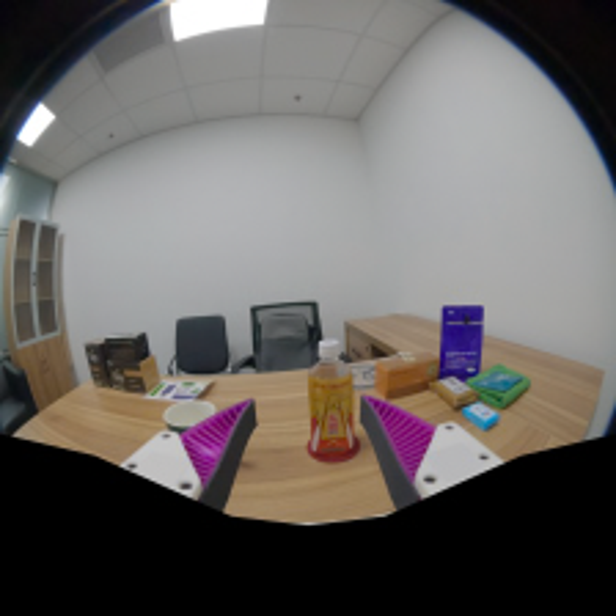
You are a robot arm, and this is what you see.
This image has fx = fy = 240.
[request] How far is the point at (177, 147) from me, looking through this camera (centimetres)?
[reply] about 147 centimeters
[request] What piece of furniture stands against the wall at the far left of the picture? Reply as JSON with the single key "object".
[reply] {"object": "cabinet"}
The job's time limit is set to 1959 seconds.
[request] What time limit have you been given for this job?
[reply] 1959 seconds
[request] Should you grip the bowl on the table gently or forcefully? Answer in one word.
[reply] Gently
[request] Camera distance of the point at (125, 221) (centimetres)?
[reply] about 144 centimeters
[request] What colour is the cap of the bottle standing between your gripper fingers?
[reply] White
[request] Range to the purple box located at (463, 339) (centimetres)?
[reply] about 50 centimeters
